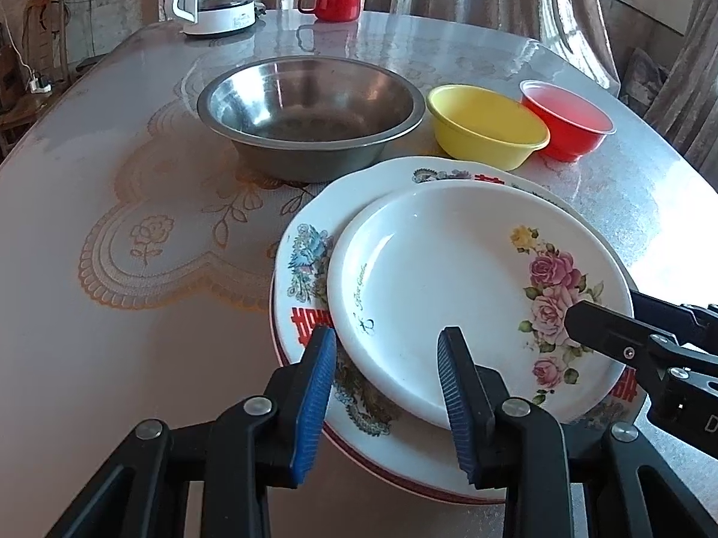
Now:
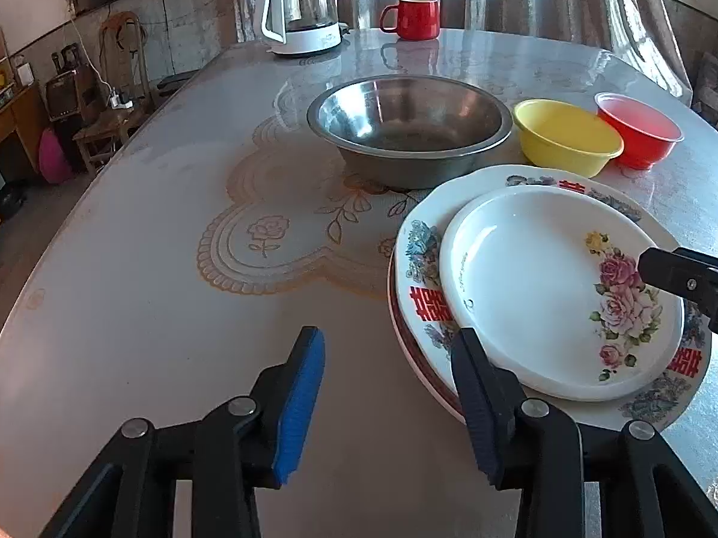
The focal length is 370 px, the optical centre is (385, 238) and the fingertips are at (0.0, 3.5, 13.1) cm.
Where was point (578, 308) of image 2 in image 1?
[505, 319]
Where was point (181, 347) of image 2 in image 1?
[61, 370]
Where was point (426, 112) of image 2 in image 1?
[331, 96]
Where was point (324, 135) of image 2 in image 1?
[212, 124]
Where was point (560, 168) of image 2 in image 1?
[478, 160]
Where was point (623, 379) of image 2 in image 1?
[564, 399]
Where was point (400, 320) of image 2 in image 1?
[280, 349]
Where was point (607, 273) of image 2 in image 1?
[539, 274]
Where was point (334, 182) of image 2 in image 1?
[225, 175]
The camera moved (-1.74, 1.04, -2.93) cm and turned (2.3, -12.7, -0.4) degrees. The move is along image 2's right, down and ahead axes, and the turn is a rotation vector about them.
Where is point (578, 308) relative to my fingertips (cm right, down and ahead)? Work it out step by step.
Same point in image 1: (505, 319)
Lens distortion: too large to triangulate
Depth by eye ~ 19.0 cm
Right of the camera ~ 11.2 cm
Down from the camera ~ 4.0 cm
From the fingertips = (right, down, depth) - fingertips = (11.2, 4.0, 19.0) - (0.0, 3.5, 13.1) = (11.2, 0.5, 5.9) cm
Between the fingers? no
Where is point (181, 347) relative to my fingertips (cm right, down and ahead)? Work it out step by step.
Same point in image 1: (61, 370)
Lens distortion: too large to triangulate
Depth by eye ~ 19.4 cm
Right of the camera ~ -12.5 cm
Down from the camera ~ 6.7 cm
From the fingertips = (right, down, depth) - fingertips = (-12.5, 6.7, 19.4) - (0.0, 3.5, 13.1) = (-12.5, 3.2, 6.3) cm
Between the fingers? no
